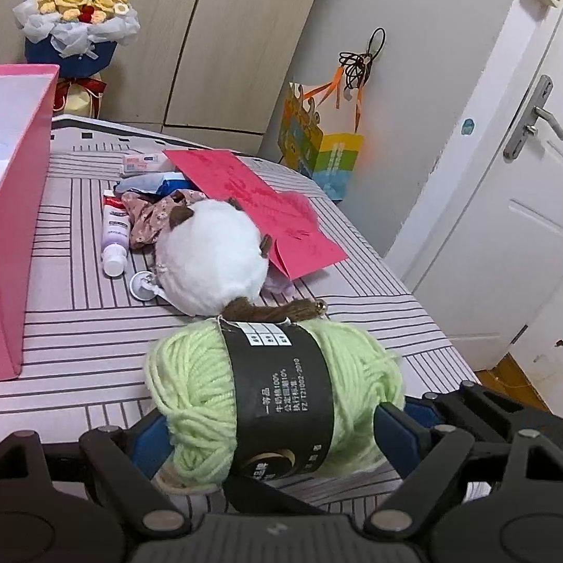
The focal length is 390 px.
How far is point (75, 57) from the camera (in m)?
0.547
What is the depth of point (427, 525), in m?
0.059
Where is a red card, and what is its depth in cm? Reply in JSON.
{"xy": [300, 251], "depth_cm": 30.8}
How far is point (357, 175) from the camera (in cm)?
85.2
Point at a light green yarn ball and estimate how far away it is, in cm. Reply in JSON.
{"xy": [187, 366], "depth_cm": 14.5}
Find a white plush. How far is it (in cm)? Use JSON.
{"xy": [211, 263], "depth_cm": 23.2}
